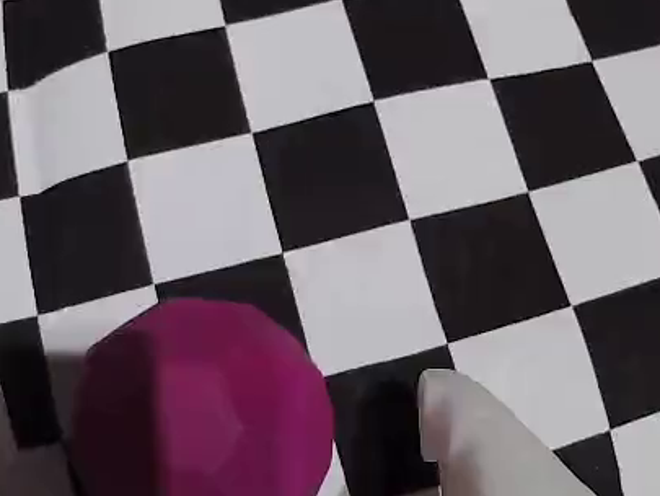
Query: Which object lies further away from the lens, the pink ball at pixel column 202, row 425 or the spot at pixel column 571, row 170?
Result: the spot at pixel column 571, row 170
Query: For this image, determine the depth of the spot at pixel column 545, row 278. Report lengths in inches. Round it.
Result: 5in
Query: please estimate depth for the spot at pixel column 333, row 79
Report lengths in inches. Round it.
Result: 6in
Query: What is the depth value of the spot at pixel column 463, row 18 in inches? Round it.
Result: 6in
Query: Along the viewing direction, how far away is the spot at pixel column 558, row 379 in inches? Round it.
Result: 5in
